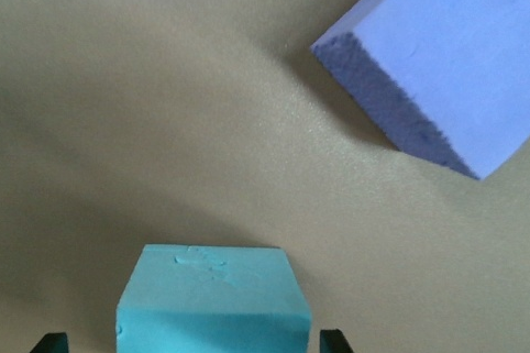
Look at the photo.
**gripper right or left of the purple block at 454,53?**
left

**To get to the teal-blue block at 214,318, must the purple block at 454,53 move right or left in the picture?**
left

**Which vertical direction in the image is the teal-blue block at 214,318 from the purple block at 454,53? Answer up or down.**
down

